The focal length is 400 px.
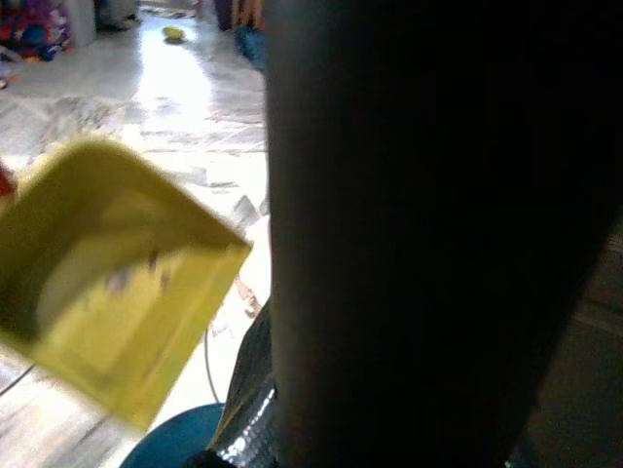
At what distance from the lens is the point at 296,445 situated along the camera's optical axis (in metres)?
0.071

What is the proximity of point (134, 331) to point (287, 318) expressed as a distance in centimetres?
46.5

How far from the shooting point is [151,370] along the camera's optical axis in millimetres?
460

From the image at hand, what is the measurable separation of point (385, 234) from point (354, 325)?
0.58 inches

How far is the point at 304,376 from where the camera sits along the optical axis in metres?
0.065

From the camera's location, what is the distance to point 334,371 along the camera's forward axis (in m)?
0.062

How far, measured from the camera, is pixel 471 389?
0.204 ft

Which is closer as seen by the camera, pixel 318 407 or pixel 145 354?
pixel 318 407

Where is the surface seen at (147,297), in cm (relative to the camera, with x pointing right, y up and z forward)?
(-20.0, -7.9, 48.1)

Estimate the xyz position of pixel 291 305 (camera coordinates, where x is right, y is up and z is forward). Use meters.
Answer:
(-0.003, -0.012, 0.063)

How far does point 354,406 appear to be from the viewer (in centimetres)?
6.3

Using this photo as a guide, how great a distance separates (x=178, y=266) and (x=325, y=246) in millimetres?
474

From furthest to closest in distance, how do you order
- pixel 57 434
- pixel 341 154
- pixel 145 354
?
pixel 57 434 → pixel 145 354 → pixel 341 154

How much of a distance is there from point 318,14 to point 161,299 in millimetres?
485

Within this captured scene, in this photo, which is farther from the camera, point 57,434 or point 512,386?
point 57,434

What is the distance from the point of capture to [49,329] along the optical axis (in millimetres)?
445

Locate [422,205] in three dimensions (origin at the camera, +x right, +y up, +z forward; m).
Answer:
(0.015, 0.004, 0.052)

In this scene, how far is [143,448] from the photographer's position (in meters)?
0.557

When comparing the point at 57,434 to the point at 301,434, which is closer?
the point at 301,434

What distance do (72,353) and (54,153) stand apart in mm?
226

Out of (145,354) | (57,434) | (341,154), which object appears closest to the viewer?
(341,154)

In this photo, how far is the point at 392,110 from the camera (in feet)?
0.164
